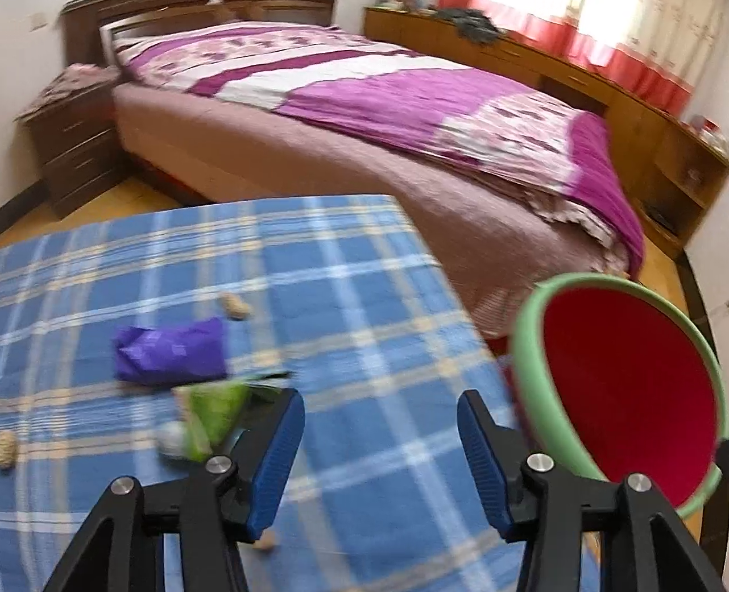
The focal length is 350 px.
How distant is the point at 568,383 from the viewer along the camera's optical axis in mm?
374

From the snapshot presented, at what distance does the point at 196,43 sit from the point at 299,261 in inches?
66.33

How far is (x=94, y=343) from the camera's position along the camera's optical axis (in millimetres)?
194

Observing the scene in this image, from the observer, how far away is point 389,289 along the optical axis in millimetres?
272

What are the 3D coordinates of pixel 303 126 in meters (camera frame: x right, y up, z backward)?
(-0.148, 0.400, -0.751)

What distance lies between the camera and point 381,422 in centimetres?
19.5

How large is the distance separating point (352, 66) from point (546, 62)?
1.918 metres

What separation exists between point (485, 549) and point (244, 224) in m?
0.311

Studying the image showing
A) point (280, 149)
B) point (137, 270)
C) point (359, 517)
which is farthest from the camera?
point (280, 149)

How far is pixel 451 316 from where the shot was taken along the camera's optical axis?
26.2cm

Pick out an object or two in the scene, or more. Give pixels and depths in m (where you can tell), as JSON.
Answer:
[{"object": "nightstand", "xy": [76, 153]}, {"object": "purple quilt", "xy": [389, 100], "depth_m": 0.740}, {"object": "purple wrapper", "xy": [170, 351], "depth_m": 0.182}, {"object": "green wrapper", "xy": [216, 408], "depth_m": 0.147}, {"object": "blue plaid table", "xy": [331, 294], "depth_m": 0.260}, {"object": "bin", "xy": [531, 375], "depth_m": 0.197}]

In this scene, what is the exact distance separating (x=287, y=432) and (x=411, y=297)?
18.7 centimetres

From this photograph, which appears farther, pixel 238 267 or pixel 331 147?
pixel 331 147

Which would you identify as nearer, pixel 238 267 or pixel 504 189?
pixel 238 267

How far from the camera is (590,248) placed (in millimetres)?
537

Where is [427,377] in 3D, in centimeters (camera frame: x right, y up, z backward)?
(4.1, -5.3, -22.0)

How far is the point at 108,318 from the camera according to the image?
0.211 metres

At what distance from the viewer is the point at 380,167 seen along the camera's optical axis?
0.669m
